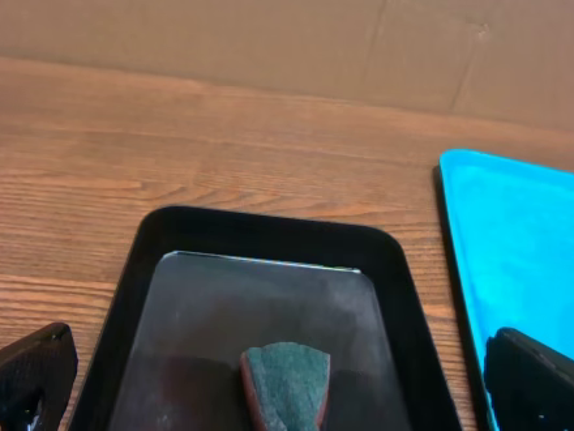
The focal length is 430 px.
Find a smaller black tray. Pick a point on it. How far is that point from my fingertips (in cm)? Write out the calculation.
Where the fingertips would meet: at (277, 346), depth ~ 9.5 cm
Smaller black tray: at (241, 281), depth ~ 30.9 cm
Ahead = object depth - fingertip depth = 30.9 - 9.5 = 21.4 cm
Right of the fingertips ~ -2.8 cm
Down from the fingertips ~ 2.8 cm
Distance = sqrt(ahead**2 + right**2 + down**2) = sqrt(21.4**2 + (-2.8)**2 + 2.8**2) = 21.8 cm
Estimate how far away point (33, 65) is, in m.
0.548
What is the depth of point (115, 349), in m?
0.239
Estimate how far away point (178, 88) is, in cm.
55.8
